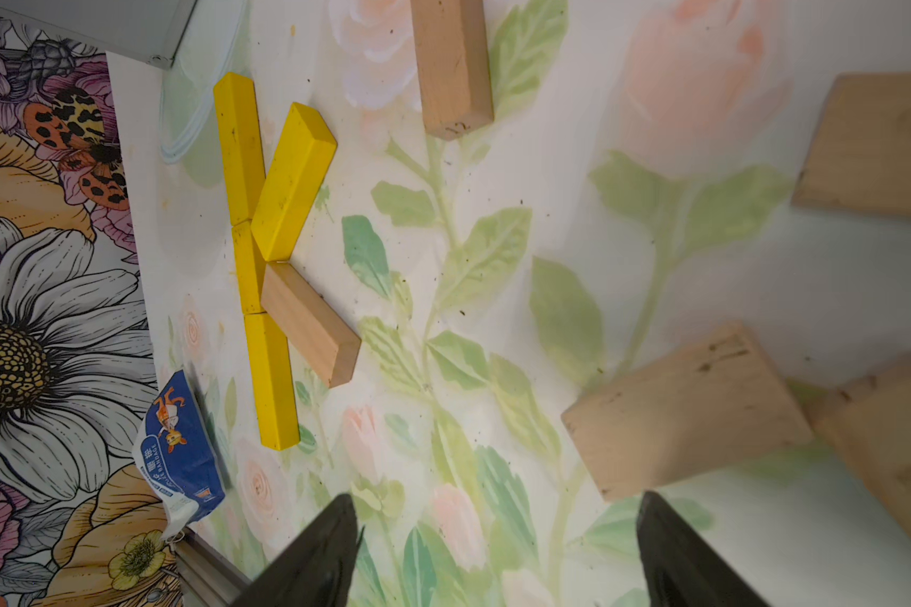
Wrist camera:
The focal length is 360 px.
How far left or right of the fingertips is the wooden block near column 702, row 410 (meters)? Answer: right by 0.058 meters
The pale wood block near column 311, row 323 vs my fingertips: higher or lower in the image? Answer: higher
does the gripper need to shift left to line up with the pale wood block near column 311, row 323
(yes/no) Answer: yes
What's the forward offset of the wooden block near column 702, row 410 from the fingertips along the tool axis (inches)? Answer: 0.6 inches
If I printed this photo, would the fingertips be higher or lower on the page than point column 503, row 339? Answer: lower
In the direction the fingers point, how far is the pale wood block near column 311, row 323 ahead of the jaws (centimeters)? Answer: 12.0 centimeters
